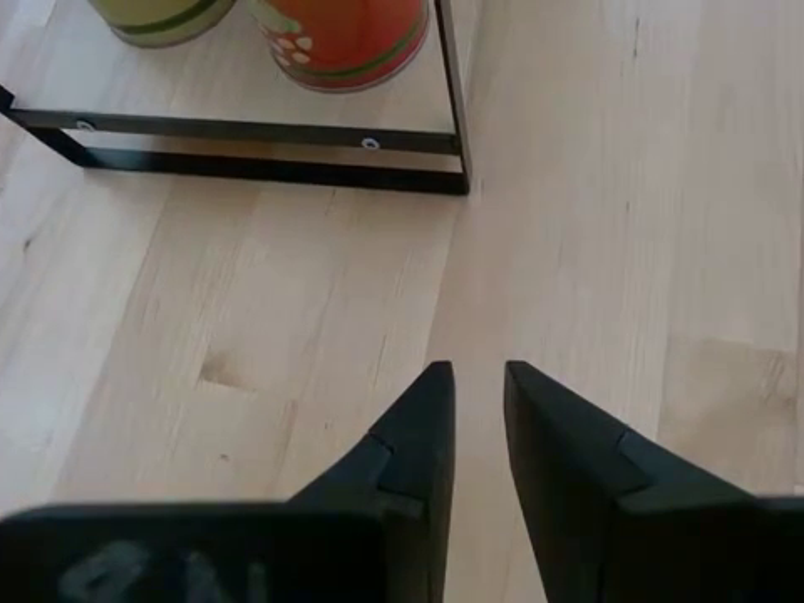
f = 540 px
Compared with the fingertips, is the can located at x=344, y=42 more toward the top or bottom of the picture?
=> top
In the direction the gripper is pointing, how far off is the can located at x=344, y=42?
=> 114 mm
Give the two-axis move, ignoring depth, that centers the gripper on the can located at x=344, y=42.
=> left: 42 mm and up: 74 mm
